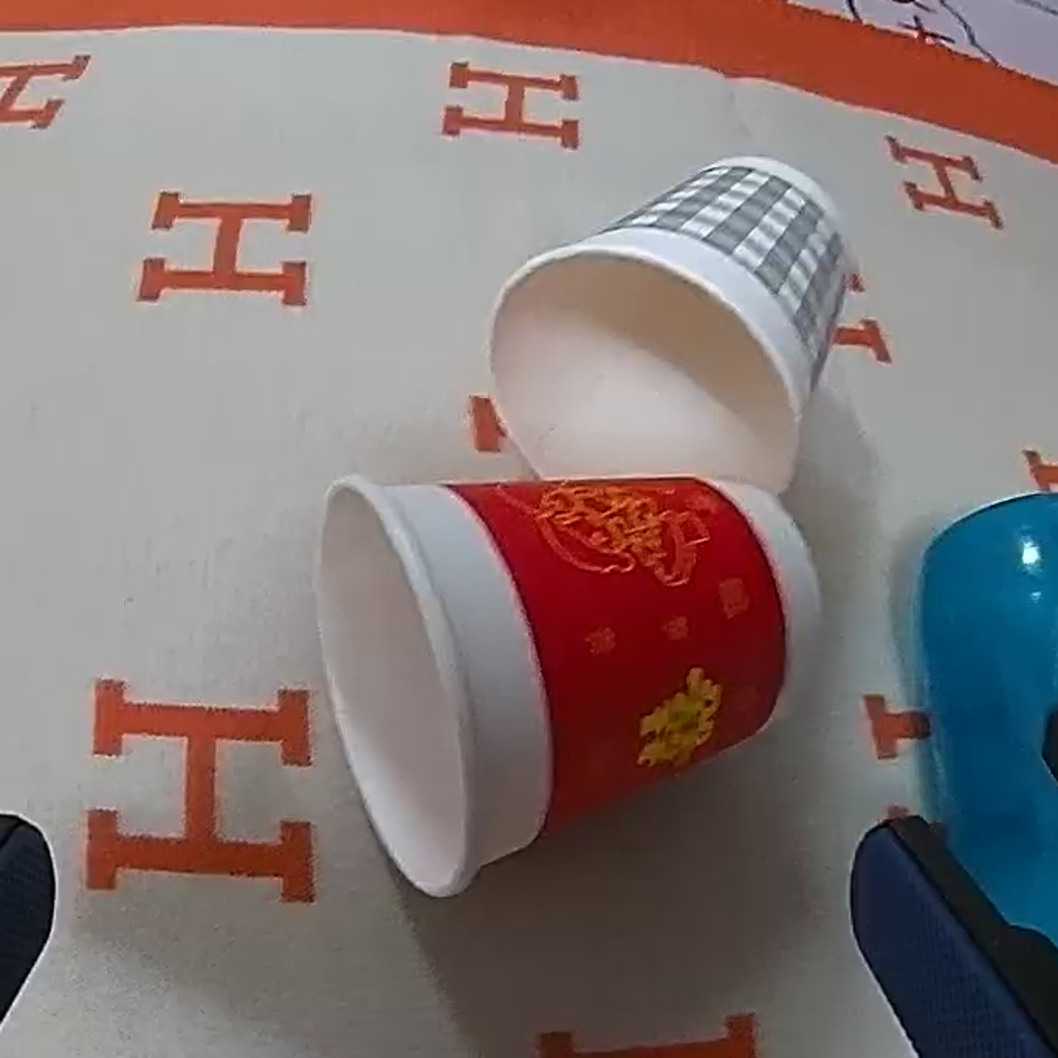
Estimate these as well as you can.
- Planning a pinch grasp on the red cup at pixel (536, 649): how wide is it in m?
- 0.056 m
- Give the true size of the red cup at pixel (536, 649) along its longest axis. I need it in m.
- 0.090 m
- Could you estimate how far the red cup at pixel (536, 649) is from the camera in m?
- 0.139 m
